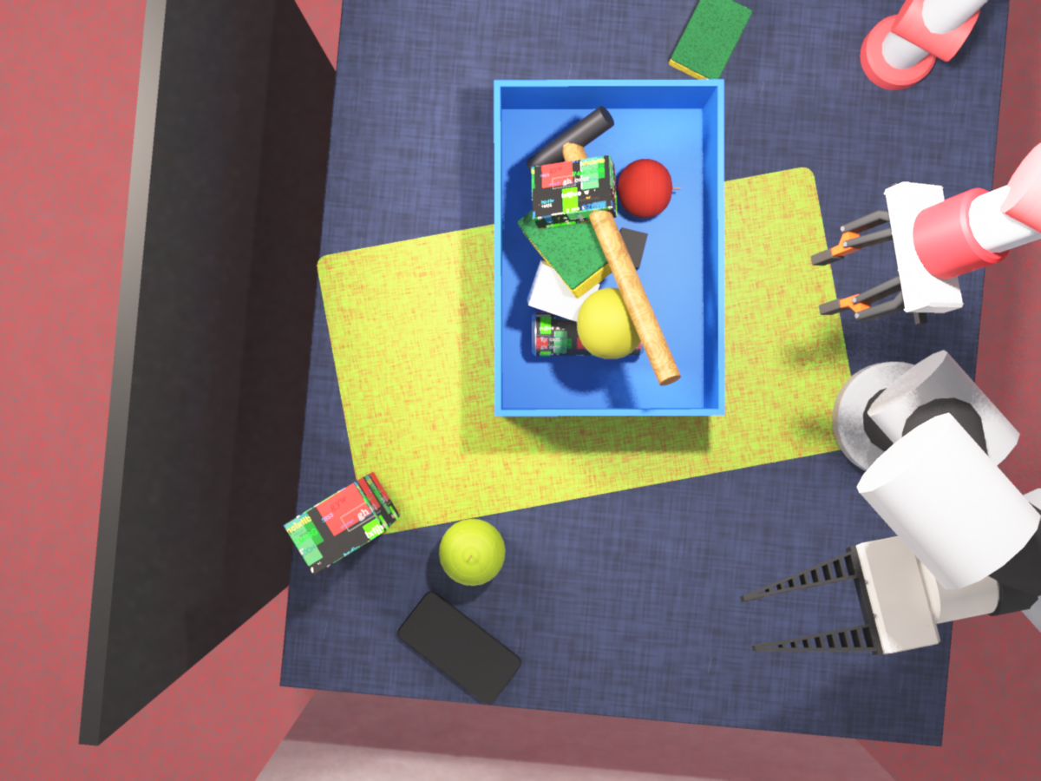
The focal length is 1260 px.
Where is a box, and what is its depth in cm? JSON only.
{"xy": [572, 191], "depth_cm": 141.9}
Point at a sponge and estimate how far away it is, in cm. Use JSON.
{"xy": [710, 38], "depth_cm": 152.2}
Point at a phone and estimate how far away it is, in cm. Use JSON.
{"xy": [459, 647], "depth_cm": 154.2}
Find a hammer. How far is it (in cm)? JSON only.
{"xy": [614, 244], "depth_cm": 139.3}
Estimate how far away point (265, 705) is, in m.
2.408
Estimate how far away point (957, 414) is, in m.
1.244
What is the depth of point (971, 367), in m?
1.550
